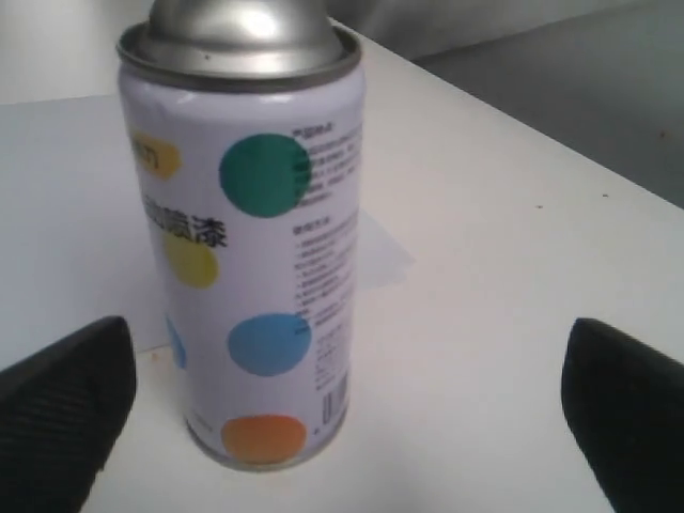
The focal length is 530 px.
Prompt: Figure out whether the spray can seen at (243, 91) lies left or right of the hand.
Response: Left.

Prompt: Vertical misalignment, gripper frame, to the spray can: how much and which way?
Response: Up: 6.3 cm.

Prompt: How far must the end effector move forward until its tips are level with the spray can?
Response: Approximately 1.1 cm.

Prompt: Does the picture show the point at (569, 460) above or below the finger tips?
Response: Below.

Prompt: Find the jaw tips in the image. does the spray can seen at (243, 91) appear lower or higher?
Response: Higher.

